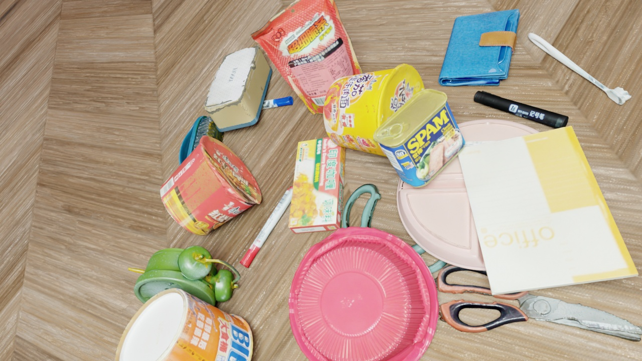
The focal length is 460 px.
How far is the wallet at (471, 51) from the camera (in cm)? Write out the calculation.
Opposite edges: (439, 83), (518, 10)
Physical size across the view: about 16.9 cm
Size in the image = sqrt((518 - 439)^2 + (83 - 10)^2) = 108 px
Depth = focal length * physical size / size in the image = 460 * 16.9 / 108 = 72.0 cm
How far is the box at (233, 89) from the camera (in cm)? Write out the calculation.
Opposite edges: (249, 47), (225, 131)
Physical size across the view: about 16.2 cm
Size in the image = sqrt((249 - 225)^2 + (131 - 47)^2) = 87 px
Depth = focal length * physical size / size in the image = 460 * 16.2 / 87 = 85.7 cm
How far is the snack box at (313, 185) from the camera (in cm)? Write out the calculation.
Opposite edges: (323, 137), (315, 231)
Physical size across the view: about 14.7 cm
Size in the image = sqrt((323 - 315)^2 + (231 - 137)^2) = 94 px
Depth = focal length * physical size / size in the image = 460 * 14.7 / 94 = 71.9 cm
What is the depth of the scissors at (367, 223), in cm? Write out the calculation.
Opposite edges: (342, 211), (446, 264)
Physical size across the view: about 16.1 cm
Size in the image = sqrt((446 - 342)^2 + (264 - 211)^2) = 117 px
Depth = focal length * physical size / size in the image = 460 * 16.1 / 117 = 63.3 cm
